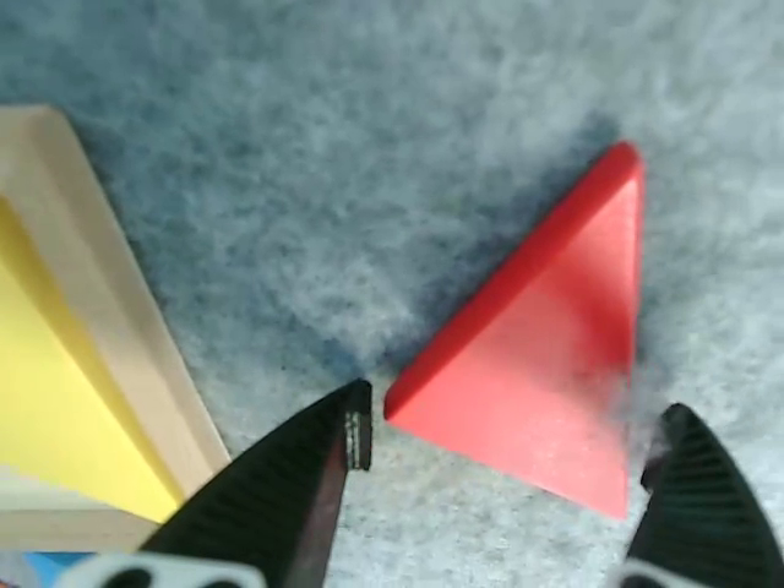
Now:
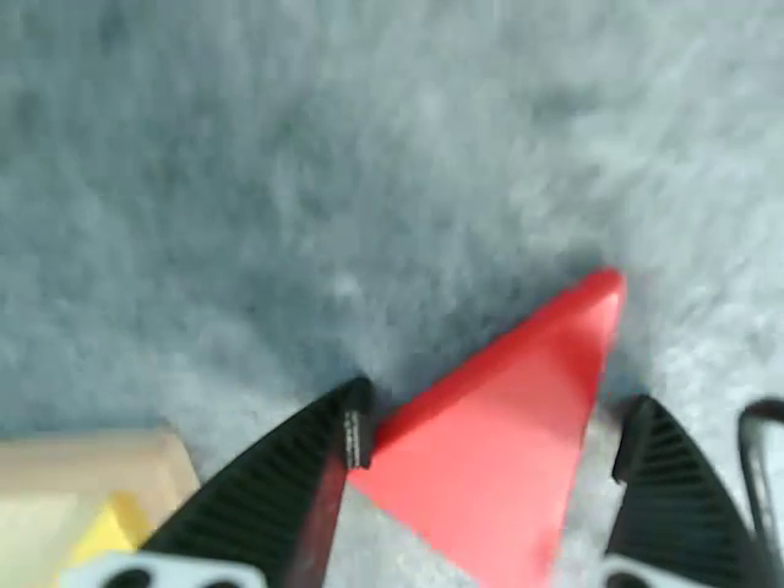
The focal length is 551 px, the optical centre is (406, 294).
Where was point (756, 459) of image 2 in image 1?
out of view
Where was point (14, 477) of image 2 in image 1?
out of view
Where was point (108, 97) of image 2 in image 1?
out of view
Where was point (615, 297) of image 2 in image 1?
moved
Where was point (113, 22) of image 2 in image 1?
out of view
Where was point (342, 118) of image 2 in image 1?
out of view
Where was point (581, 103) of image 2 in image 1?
out of view
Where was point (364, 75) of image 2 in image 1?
out of view
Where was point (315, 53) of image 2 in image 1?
out of view
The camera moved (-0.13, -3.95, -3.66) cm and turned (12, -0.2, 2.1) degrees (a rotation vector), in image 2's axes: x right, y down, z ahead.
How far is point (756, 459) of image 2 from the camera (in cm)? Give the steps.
Match in image 1: out of view, so can't triangulate
Depth by eye ≈ 12.1 cm
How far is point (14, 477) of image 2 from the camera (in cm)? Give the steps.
Match in image 1: out of view, so can't triangulate
Depth by eye ≈ 12.0 cm
